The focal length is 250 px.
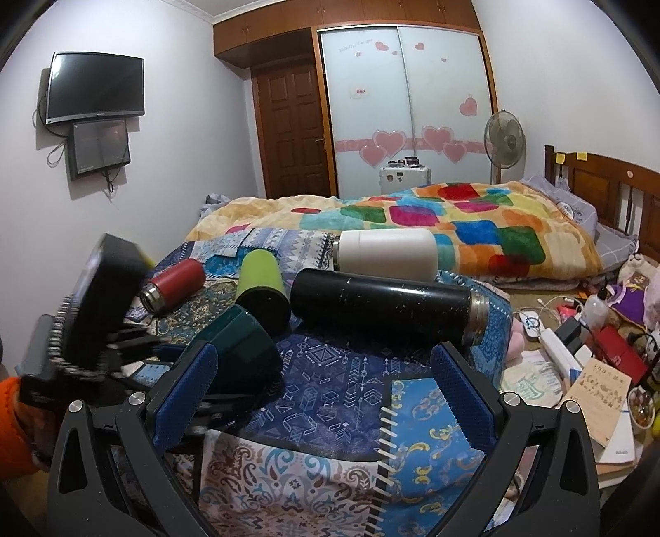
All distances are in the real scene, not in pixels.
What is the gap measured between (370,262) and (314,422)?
20.6 centimetres

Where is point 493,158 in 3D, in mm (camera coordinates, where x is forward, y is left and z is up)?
(1315, -1166, 786)

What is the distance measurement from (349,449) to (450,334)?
0.430 feet

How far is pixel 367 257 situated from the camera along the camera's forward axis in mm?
320

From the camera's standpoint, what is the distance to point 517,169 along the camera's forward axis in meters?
1.437

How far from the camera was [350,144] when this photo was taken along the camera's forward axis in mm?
1983

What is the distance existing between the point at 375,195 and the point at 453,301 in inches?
81.82

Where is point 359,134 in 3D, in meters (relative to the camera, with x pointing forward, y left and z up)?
(1.927, -0.314, 1.187)

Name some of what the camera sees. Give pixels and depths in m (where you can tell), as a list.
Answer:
- wall television [96, 88]
- wooden headboard [606, 190]
- standing fan [504, 141]: 1.219 m
- heart-decorated sliding wardrobe [406, 108]: 1.723 m
- brown door [294, 132]: 2.535 m

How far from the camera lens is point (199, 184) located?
1.824 metres

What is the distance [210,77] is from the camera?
1.717 m

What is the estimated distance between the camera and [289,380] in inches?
8.56

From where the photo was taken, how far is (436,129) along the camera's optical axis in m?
1.742

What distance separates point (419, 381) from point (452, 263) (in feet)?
1.609

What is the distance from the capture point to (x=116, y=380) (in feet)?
0.351

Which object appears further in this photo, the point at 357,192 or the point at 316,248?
the point at 357,192

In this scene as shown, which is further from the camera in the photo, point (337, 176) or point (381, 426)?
point (337, 176)

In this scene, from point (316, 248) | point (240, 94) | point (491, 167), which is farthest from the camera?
point (240, 94)
